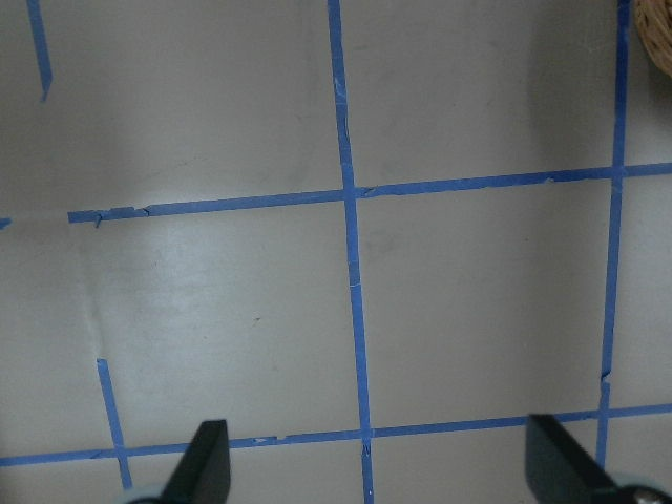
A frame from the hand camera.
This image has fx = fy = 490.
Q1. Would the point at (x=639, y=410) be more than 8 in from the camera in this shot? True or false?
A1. true

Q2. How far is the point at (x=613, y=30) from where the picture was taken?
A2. around 15.7 in

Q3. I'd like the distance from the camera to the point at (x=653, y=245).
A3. around 17.4 in

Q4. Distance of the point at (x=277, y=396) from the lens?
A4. around 18.6 in

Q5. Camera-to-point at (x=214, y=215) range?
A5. around 16.9 in

